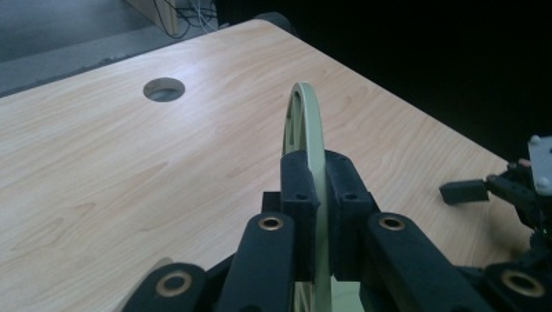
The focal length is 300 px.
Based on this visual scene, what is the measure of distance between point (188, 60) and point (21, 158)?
0.228m

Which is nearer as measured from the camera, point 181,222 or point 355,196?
point 355,196

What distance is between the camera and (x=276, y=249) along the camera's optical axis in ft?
0.207

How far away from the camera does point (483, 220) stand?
0.304m

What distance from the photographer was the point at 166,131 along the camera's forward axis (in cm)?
32.8

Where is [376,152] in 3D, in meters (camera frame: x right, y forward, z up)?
(0.117, 0.349, 0.004)

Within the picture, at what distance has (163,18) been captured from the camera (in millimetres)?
1519

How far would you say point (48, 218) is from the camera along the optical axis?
0.248 metres

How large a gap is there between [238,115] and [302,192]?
290 mm

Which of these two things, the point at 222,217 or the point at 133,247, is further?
the point at 222,217

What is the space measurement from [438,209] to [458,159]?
0.305 feet

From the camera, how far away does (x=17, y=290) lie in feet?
0.692

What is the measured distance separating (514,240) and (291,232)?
33.0cm

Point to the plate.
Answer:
(302,120)

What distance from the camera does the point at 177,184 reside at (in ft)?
0.937

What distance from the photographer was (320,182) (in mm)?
93

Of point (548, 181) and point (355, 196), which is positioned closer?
point (355, 196)

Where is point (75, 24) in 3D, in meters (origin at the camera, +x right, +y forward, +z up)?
(-1.007, 1.517, 0.661)
